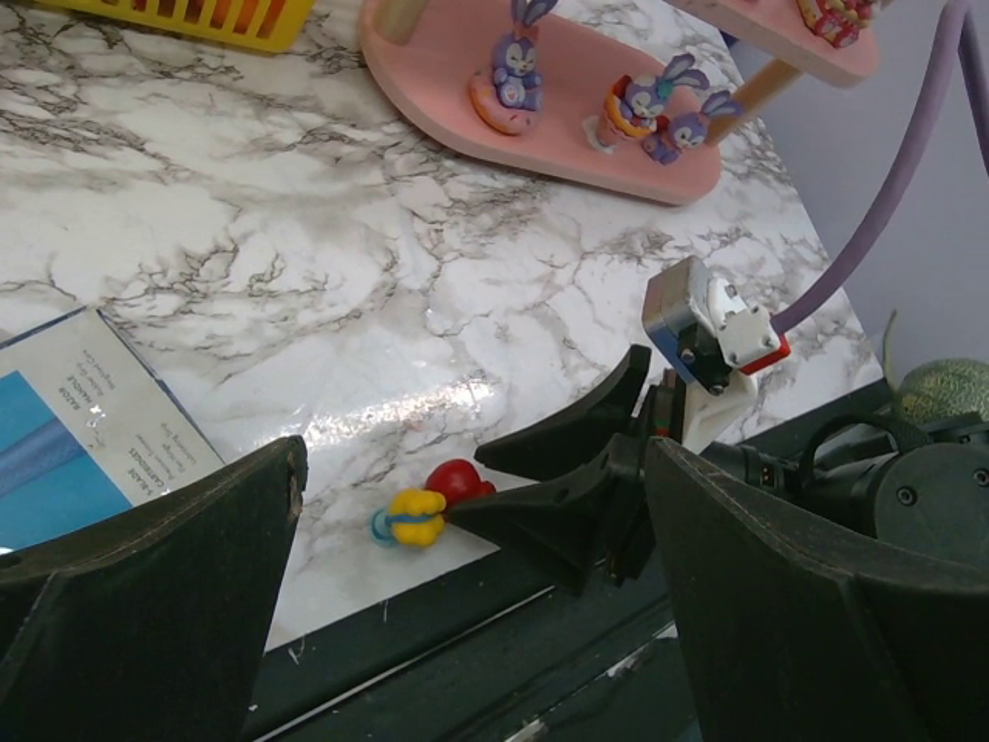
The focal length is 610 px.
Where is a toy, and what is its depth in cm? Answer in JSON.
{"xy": [677, 135], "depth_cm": 54.6}
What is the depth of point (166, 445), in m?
0.280
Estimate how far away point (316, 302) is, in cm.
37.8
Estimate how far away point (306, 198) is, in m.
0.398
